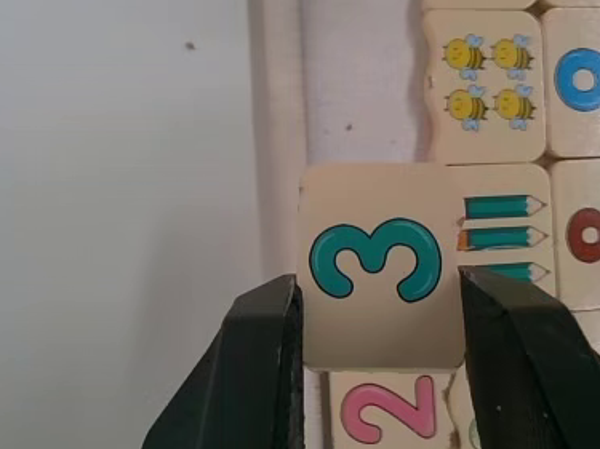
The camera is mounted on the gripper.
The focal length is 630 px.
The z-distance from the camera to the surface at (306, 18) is 14.2cm.
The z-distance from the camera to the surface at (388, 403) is 13.8cm.
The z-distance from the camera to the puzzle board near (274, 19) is 14.1cm.
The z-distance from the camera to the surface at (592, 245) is 14.5cm.
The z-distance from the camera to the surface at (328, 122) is 14.2cm.
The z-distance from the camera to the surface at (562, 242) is 14.4cm.
